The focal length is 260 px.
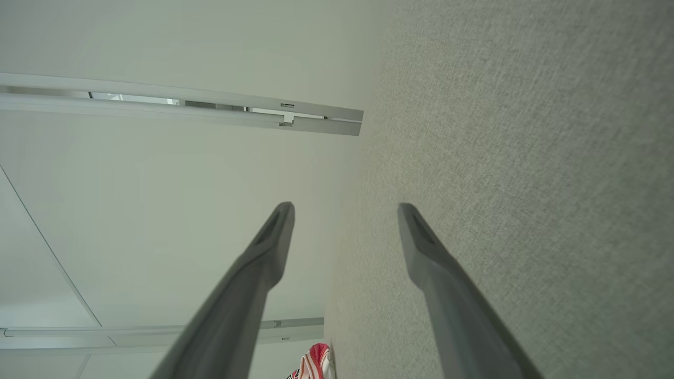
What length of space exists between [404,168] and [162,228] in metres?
0.871

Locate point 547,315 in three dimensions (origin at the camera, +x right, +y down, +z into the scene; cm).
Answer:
(10.0, 6.0, 12.0)

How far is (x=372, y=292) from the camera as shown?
1.034 ft

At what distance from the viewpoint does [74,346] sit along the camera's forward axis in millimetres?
1060

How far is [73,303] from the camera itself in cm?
93.7

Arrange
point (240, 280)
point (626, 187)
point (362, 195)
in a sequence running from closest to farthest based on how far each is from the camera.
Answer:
point (240, 280) < point (626, 187) < point (362, 195)

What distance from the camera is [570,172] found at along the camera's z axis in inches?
4.41

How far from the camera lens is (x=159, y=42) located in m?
0.572

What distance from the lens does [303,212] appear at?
35.05 inches

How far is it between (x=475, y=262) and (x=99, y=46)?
2.688ft

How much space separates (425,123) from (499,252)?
118mm

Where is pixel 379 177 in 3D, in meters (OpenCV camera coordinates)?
(0.051, -0.014, 0.311)

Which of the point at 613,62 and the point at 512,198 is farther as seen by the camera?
the point at 512,198

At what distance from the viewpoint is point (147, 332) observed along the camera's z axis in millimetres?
1081

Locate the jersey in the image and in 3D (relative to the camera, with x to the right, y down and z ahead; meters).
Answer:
(314,363), at (-0.043, 0.347, 0.511)

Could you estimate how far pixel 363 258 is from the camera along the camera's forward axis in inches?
13.85

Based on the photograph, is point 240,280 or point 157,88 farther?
point 157,88

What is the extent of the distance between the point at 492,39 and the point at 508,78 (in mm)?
31
